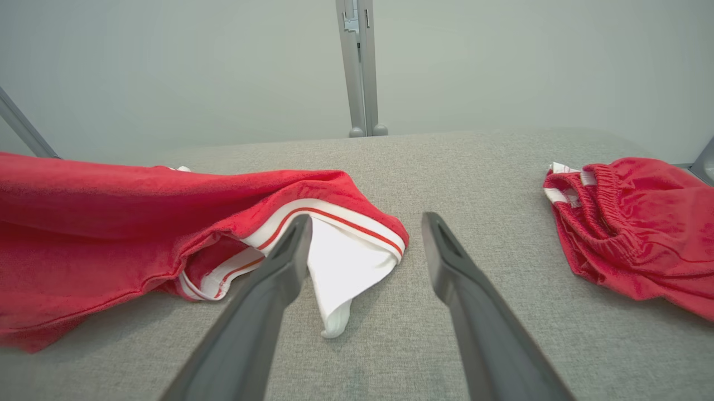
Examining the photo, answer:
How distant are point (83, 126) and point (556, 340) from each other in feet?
3.57

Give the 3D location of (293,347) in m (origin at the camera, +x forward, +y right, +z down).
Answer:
(0.181, -0.041, 0.098)

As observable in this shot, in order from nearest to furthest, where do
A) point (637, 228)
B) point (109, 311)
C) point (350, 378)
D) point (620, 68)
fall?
point (350, 378), point (637, 228), point (109, 311), point (620, 68)

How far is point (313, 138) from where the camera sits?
2.380 feet

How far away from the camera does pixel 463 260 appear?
8.5 cm

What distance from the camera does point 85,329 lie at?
0.668ft

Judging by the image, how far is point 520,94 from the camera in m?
0.63

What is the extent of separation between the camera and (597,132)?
0.37m

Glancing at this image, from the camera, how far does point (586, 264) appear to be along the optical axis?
0.19 m

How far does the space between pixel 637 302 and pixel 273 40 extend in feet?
2.25

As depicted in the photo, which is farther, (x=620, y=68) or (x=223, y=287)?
(x=620, y=68)

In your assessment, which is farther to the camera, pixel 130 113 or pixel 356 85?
pixel 130 113

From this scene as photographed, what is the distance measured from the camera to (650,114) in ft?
2.05

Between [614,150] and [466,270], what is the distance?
15.26 inches

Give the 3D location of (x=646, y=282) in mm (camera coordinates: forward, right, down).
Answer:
(170, 188, 54)

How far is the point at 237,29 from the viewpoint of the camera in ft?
1.87

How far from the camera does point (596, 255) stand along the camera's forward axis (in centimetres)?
19.0

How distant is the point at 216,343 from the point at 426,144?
0.36 metres

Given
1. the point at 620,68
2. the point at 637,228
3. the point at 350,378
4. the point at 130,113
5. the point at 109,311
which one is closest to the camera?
the point at 350,378

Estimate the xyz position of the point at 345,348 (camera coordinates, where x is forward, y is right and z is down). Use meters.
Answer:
(0.178, -0.007, 0.097)

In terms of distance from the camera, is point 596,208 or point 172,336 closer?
point 172,336

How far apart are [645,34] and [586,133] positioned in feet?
1.30

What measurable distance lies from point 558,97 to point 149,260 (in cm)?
80.2
